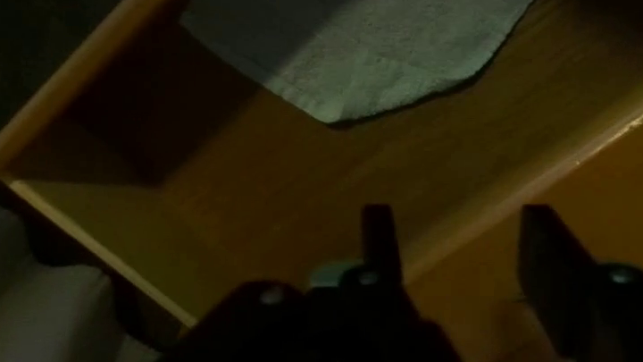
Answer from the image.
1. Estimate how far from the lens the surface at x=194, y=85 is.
Roughly 59.0 cm.
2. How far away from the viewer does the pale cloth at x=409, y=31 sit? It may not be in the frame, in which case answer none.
Roughly 55.5 cm.
